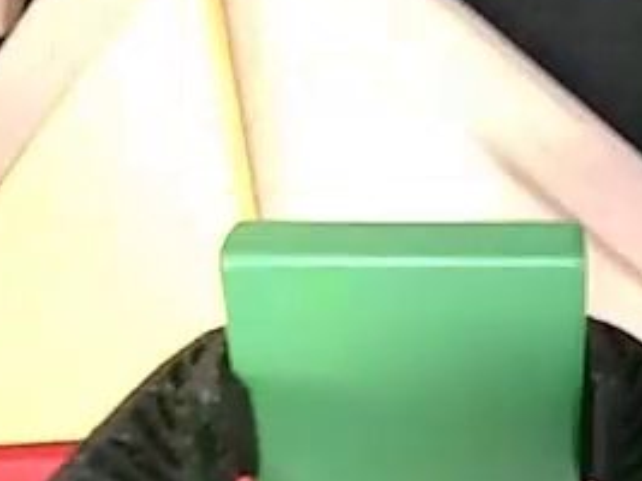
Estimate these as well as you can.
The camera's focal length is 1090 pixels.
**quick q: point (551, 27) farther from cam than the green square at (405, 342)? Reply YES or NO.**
YES.

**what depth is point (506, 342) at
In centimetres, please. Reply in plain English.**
The camera is separated from point (506, 342) by 12 cm.

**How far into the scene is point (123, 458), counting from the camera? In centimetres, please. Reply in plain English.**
Measured from the camera, point (123, 458) is 11 cm away.

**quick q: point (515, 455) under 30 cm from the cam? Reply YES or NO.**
YES.

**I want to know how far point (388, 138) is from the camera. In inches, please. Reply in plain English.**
Point (388, 138) sits 6 in from the camera.

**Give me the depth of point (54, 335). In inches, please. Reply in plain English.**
From the viewpoint of this photo, point (54, 335) is 6 in away.

